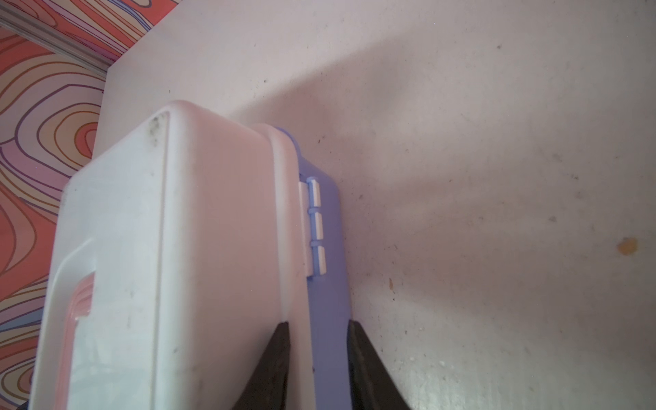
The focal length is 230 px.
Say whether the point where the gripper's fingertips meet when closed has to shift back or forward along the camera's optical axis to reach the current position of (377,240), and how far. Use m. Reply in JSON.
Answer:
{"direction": "forward", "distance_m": 0.071}

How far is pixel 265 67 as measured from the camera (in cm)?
25.8

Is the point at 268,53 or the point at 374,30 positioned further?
the point at 268,53

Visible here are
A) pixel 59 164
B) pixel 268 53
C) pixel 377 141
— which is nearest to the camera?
pixel 377 141

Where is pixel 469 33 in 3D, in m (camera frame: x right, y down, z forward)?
(0.103, -0.107, 0.153)

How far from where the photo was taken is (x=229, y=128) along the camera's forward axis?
0.318ft

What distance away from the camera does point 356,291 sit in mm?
168

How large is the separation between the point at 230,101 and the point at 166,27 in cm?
29.9

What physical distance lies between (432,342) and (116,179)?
0.623 ft

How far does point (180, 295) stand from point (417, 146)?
15.7cm

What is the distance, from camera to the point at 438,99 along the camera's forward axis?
15.7 cm

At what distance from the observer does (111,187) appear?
0.365 ft

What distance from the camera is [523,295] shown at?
121mm

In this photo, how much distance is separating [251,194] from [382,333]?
126 mm

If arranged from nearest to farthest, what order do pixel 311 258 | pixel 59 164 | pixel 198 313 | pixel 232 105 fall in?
pixel 198 313
pixel 311 258
pixel 232 105
pixel 59 164

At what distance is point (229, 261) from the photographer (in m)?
0.084

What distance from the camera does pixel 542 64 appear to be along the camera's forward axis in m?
0.131

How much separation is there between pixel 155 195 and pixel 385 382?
0.309ft

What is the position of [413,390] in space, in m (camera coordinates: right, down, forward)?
(0.061, 0.107, 0.140)

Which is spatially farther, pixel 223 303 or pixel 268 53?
pixel 268 53

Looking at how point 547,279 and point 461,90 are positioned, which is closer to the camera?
point 547,279

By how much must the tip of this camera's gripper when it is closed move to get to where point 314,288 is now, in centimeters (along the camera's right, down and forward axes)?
(0.1, -1.0, 2.4)

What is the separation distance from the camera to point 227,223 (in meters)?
0.086

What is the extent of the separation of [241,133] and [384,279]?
12.6cm

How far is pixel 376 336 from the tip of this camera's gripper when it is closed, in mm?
82

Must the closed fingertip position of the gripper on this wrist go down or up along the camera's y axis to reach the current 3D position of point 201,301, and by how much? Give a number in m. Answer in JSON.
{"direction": "up", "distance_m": 0.021}

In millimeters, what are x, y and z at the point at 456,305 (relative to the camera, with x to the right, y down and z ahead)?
(84, 56, 135)
